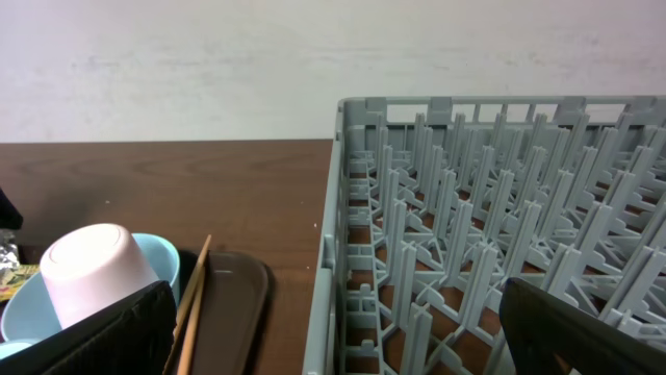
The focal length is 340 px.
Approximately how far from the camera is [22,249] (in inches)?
14.70

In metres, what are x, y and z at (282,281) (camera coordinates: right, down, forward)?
(-0.046, 0.092, 0.324)

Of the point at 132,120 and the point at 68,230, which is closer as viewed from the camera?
the point at 68,230

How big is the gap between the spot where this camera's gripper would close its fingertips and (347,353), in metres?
0.171

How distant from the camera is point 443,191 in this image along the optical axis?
321 mm

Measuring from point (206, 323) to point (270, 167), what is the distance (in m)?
0.286

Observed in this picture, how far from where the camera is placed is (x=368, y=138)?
20.33 inches

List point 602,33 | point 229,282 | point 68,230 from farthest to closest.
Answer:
point 602,33 → point 68,230 → point 229,282

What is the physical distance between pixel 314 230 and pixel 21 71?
23.80 inches

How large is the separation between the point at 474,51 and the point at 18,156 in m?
0.798

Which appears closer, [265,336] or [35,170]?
[265,336]

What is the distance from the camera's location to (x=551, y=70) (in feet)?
1.771

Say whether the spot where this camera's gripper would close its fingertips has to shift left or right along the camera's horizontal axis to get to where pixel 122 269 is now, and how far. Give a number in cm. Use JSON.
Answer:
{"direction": "left", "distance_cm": 14.8}

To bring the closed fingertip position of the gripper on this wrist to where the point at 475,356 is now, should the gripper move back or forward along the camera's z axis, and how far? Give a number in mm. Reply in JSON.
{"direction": "forward", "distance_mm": 145}

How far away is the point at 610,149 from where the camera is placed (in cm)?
40.9

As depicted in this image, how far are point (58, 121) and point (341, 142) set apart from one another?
1.912 feet

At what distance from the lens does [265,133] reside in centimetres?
61.9

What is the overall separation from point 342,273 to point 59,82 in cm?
63.2

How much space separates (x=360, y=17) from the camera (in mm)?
514

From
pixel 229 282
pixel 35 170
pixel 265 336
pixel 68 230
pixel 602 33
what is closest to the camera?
pixel 265 336

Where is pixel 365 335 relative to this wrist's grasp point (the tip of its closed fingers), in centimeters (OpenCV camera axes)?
(2.7, 7.9, 16.1)

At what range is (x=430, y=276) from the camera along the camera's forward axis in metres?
0.298

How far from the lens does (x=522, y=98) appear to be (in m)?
0.469

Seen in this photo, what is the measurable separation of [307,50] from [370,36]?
10.3 centimetres

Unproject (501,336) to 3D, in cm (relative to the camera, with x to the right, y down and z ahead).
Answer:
(12.2, 10.7, 23.8)

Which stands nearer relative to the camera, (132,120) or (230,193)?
(230,193)

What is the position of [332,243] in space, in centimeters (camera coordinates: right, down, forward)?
(0.2, 3.6, 21.5)
